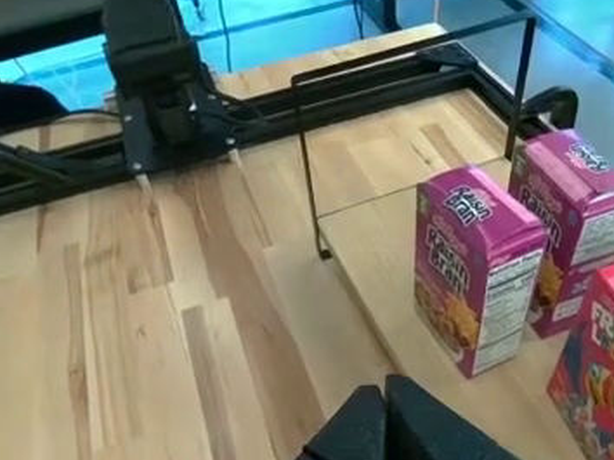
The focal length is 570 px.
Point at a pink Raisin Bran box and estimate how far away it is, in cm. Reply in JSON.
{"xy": [479, 233], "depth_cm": 30.6}
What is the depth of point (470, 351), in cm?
36.9
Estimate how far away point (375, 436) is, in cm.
7.7
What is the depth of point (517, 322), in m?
0.361
